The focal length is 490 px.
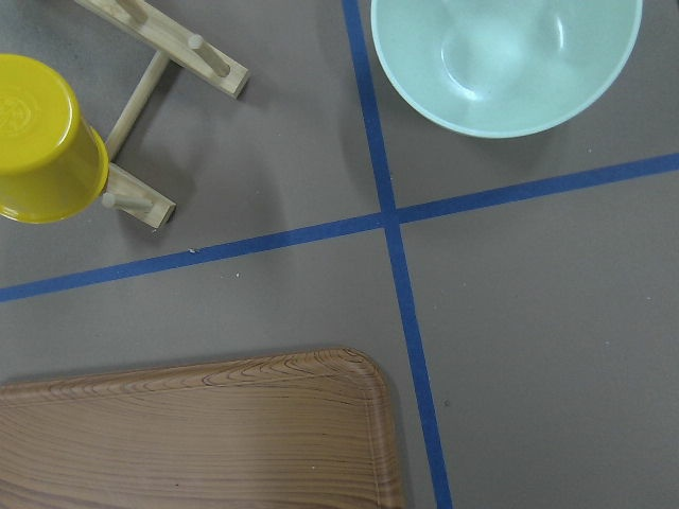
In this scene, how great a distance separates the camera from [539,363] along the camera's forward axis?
0.31 m

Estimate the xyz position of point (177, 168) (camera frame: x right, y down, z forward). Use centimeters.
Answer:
(-11.1, -6.1, 34.0)

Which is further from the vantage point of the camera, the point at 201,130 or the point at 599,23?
the point at 201,130

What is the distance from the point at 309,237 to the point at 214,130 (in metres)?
0.10

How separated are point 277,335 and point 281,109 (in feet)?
0.50

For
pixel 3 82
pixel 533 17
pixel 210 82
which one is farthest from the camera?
pixel 210 82

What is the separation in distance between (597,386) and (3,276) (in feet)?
1.36

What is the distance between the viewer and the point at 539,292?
30.7 cm

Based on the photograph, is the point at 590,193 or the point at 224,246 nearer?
the point at 590,193

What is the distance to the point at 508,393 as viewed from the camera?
310mm

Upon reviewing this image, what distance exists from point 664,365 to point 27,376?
0.43m

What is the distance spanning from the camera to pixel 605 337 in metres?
0.30

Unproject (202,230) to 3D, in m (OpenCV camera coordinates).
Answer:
(-0.094, -0.018, 0.338)

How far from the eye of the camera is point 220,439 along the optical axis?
0.32 metres

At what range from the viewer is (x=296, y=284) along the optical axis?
32.9 centimetres

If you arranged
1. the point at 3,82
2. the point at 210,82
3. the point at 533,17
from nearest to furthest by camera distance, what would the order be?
the point at 3,82
the point at 533,17
the point at 210,82

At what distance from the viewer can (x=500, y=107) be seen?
0.953ft

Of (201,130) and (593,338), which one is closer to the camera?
(593,338)

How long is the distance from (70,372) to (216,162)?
185mm

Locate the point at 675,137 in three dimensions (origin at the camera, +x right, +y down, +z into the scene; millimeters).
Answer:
(201, -71, 293)

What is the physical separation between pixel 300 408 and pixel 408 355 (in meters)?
0.08

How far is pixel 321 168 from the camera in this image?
1.066ft

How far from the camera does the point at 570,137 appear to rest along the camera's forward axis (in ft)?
0.99
